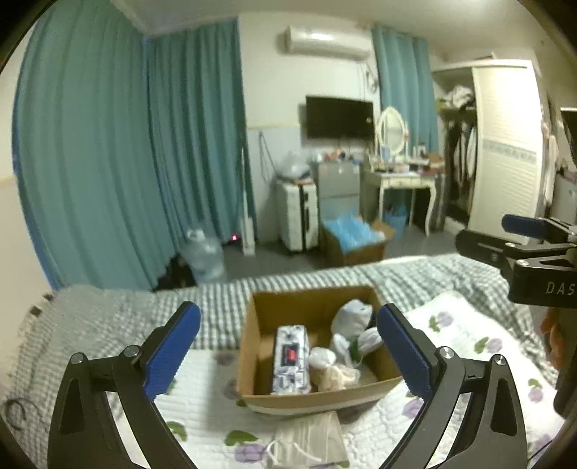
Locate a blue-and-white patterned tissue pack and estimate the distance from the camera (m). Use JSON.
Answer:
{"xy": [291, 359], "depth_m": 0.278}

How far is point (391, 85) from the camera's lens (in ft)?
5.752

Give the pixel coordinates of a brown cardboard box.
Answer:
(252, 346)

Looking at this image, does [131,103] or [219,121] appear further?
[219,121]

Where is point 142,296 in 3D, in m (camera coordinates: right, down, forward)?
(-0.404, 0.150, 0.521)

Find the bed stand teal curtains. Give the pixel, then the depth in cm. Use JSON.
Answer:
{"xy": [108, 152], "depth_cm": 99.1}

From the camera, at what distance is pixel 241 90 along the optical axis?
5.491 ft

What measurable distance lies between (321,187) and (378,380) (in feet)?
5.359

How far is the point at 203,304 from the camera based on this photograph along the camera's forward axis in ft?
1.623

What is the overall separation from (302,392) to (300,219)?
64.55 inches

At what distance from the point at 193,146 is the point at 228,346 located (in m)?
1.949

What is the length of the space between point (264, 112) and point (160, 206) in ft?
4.302

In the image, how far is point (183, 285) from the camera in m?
1.639

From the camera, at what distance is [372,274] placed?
56.5 centimetres

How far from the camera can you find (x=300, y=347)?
296 mm

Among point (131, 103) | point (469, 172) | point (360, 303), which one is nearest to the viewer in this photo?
point (360, 303)

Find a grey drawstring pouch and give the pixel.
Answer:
(312, 442)

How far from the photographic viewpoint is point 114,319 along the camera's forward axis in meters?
0.435

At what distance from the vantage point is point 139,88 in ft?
4.194

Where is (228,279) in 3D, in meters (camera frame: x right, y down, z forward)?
(-0.468, 0.300, 1.755)

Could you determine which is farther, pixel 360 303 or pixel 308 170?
pixel 308 170
